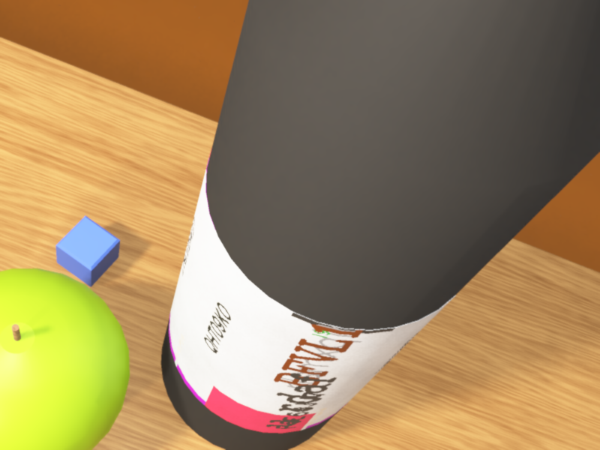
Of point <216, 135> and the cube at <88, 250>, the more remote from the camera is the cube at <88, 250>.
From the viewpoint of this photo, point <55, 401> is 27.7 cm away.
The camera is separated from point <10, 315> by 28.2 cm.
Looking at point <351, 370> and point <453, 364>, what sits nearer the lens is point <351, 370>.
